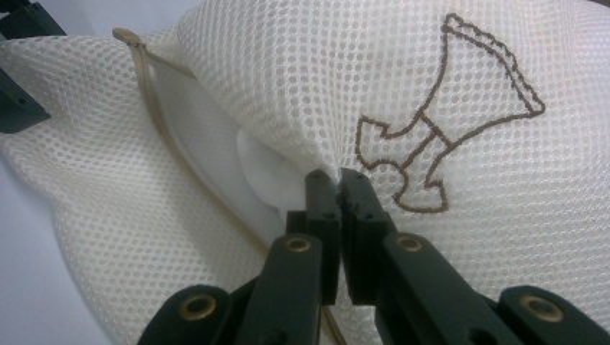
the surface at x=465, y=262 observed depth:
11.9 centimeters.
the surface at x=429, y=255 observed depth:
6.8 centimeters.
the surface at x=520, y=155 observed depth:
11.9 centimeters.
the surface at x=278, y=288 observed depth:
5.8 centimeters.
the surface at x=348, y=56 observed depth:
11.3 centimeters.
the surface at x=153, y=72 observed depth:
17.6 centimeters.
